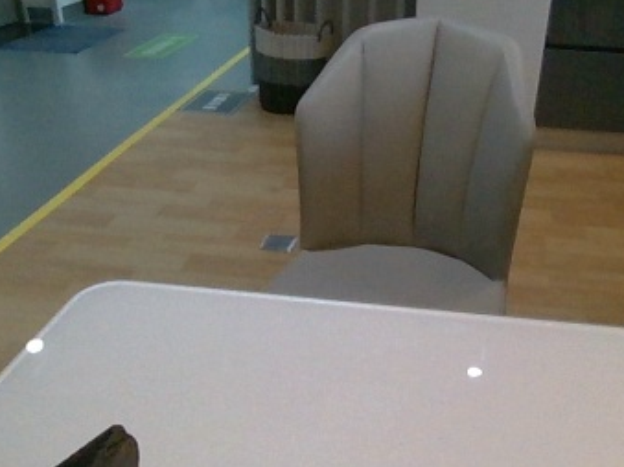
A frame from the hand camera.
In camera coordinates, the spot at pixel x=369, y=113 has a depth of 149.1 cm.
The distance from the camera to the spot at pixel x=148, y=300 is 84.3 cm.
Relative to the camera, the spot at pixel x=531, y=432 sits at a depth of 62.1 cm.
The camera's distance to the spot at pixel x=278, y=339 comes out to 76.5 cm.
